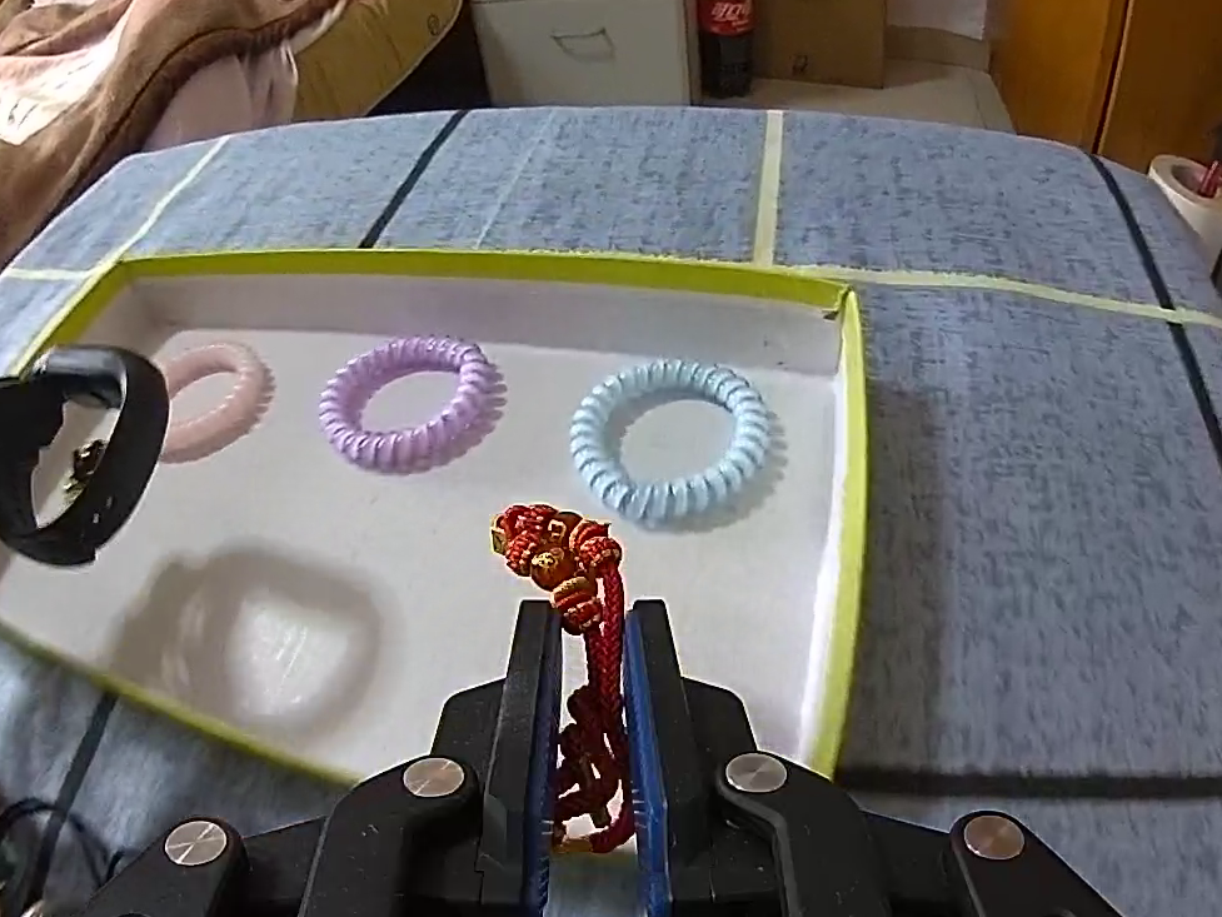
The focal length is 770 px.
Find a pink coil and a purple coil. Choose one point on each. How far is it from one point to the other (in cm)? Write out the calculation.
Pink coil: pixel (189, 437), depth ≈ 22.7 cm
Purple coil: pixel (377, 448), depth ≈ 21.1 cm
Offset in the image plane ≈ 7.0 cm
Depth offset = 22.7 − 21.1 = 1.6 cm
Distance = √(offset in the image plane² + depth offset²) = √(7.0² + 1.6²) = 7.2 cm
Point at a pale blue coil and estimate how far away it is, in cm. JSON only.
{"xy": [654, 380], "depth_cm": 21.5}
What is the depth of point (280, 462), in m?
0.220
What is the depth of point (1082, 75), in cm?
77.7
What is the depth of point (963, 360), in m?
0.215
